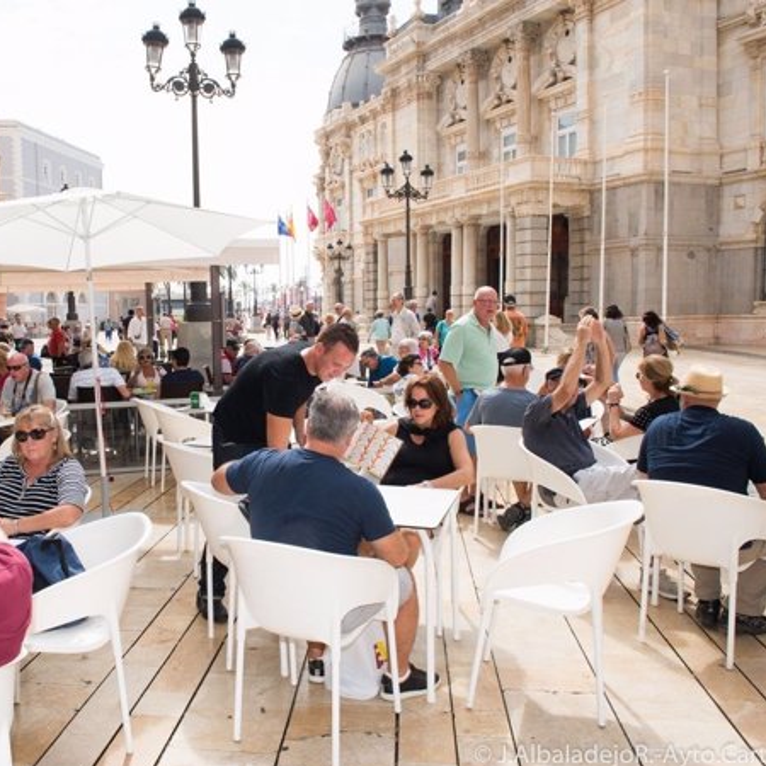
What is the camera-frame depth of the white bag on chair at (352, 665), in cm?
405.1
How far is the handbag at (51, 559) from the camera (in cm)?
352.3
